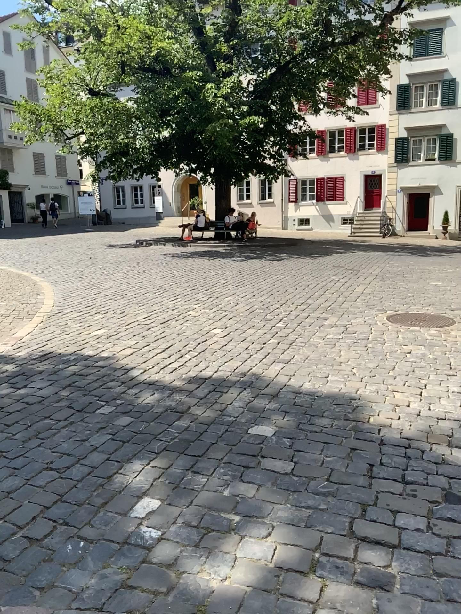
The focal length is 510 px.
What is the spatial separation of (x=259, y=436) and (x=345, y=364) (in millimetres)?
1579

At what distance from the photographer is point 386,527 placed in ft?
7.67

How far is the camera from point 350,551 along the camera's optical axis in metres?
2.19

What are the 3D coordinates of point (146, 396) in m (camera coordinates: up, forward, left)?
(-0.71, 4.00, 0.66)

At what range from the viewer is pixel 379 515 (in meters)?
2.42

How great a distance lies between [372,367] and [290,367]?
0.71 metres

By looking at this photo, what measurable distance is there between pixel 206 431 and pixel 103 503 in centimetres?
94

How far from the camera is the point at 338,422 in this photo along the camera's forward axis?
346 cm

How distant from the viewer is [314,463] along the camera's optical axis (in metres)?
2.93

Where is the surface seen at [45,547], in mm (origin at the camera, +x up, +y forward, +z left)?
(-1074, 2273, 825)

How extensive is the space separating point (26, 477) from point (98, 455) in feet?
1.35

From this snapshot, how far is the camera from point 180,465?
2932 mm

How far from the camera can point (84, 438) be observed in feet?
10.7

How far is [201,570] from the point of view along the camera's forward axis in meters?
2.08

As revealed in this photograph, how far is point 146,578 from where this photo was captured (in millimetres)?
2055

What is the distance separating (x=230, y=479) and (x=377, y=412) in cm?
134

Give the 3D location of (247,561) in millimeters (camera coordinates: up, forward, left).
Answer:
(-1070, 2137, -66)
